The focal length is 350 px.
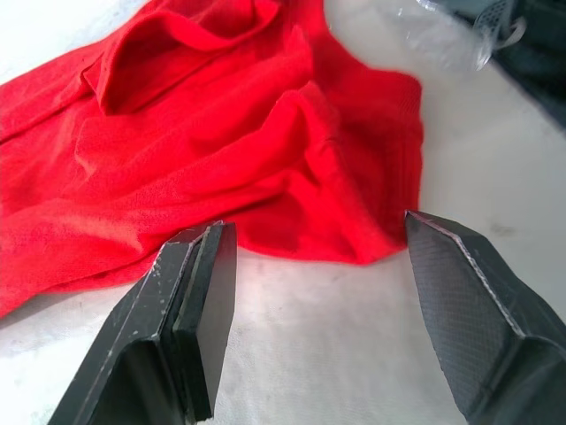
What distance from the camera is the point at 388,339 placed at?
8.9cm

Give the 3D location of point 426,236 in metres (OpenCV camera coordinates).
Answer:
(0.037, 0.007, 0.090)

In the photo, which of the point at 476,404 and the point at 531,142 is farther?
the point at 531,142

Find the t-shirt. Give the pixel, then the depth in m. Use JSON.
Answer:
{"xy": [220, 150], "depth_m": 0.124}

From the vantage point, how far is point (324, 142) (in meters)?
0.11

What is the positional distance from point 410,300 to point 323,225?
3.5 centimetres

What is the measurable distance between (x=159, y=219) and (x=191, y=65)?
9.4 cm

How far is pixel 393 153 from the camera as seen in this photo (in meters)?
0.12

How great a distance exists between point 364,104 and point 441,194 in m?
0.05

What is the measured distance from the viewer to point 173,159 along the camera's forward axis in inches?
5.39

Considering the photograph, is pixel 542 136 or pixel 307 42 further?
pixel 307 42

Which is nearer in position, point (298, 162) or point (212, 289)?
point (212, 289)

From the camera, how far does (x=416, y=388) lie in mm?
80

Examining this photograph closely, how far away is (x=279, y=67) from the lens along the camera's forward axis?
0.466ft

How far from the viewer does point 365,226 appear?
105mm

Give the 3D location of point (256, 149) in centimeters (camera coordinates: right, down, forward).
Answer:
(-0.9, -2.0, 11.5)

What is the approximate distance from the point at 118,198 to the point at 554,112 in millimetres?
153

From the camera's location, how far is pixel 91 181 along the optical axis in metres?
0.14
